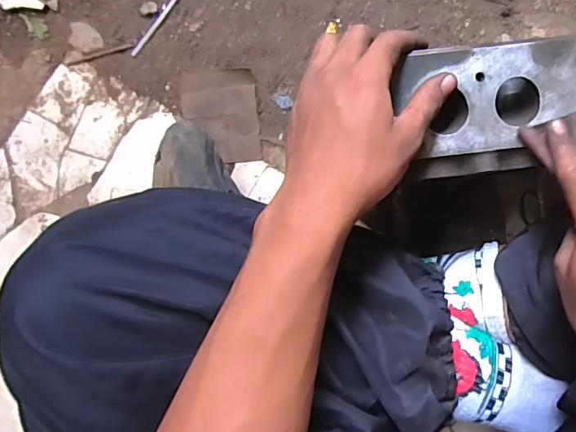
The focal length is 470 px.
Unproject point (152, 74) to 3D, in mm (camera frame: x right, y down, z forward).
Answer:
(-134, -149, 530)

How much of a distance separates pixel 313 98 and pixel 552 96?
17.5cm

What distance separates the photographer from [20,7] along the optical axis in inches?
21.04

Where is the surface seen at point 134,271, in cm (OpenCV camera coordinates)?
(-8.7, 3.2, 31.6)

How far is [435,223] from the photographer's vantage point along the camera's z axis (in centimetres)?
48.0

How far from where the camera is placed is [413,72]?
1.062 ft

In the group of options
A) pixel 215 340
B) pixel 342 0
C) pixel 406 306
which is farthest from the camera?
pixel 342 0

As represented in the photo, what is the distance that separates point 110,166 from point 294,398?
1.145ft

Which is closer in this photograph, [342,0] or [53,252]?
[53,252]

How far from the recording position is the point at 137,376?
0.300 m

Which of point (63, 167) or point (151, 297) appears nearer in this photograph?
point (151, 297)

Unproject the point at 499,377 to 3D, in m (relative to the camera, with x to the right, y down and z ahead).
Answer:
(0.181, 0.139, 0.385)

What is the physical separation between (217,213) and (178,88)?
22.6 centimetres

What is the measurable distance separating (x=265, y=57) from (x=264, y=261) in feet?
0.998

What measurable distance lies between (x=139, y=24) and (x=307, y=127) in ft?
1.028

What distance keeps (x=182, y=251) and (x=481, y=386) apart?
26.4 centimetres

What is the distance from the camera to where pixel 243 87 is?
509 mm

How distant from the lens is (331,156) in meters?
0.282

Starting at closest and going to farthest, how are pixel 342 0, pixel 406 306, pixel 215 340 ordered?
1. pixel 215 340
2. pixel 406 306
3. pixel 342 0

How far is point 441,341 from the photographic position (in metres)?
0.363

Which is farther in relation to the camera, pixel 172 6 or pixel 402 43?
pixel 172 6

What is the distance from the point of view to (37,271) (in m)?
0.315

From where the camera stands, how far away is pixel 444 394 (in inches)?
14.16
